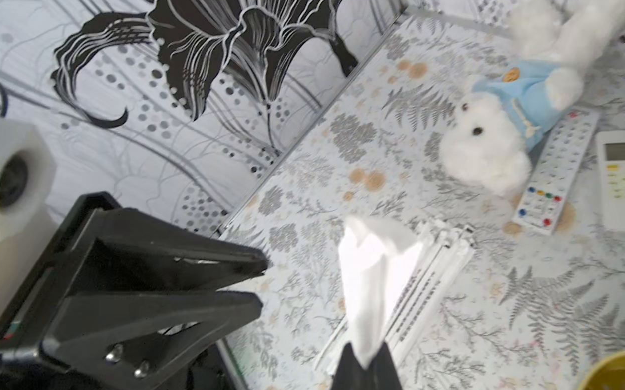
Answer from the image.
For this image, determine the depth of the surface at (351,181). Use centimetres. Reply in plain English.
The z-distance from the camera to the surface at (351,181) is 60.8 centimeters.
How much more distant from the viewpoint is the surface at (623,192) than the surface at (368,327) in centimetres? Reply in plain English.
Taking the surface at (368,327) as the reference, the surface at (623,192) is farther away by 26.6 centimeters.
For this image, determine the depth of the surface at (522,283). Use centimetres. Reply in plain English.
The surface at (522,283) has a depth from the camera of 39.2 centimeters.
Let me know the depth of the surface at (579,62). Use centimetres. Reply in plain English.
Relative to the camera, the surface at (579,62) sits at a depth of 36.8 centimeters.
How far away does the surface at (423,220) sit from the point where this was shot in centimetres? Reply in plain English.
The distance between the camera and the surface at (423,220) comes out to 50.1 centimeters.
